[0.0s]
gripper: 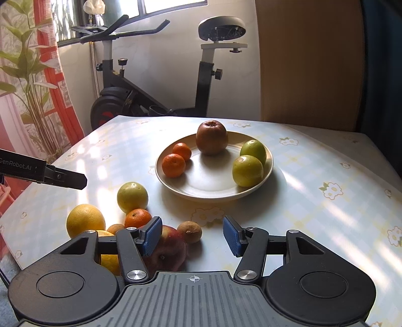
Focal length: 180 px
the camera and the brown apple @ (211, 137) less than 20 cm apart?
nope
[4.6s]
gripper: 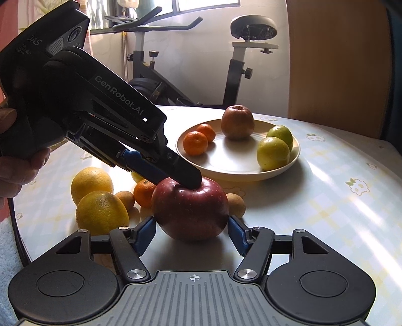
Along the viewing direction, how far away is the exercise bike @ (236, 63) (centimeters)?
approx. 71.6 cm
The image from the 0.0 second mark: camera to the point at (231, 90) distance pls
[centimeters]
approx. 100.2 cm
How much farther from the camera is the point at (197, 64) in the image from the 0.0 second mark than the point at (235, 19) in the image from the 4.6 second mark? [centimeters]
49.0 cm
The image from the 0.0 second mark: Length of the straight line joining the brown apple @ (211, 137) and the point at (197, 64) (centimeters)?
approx. 90.8 cm
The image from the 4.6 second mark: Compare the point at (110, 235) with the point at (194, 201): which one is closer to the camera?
the point at (110, 235)
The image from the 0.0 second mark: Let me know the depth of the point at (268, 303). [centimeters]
approx. 4.3 cm
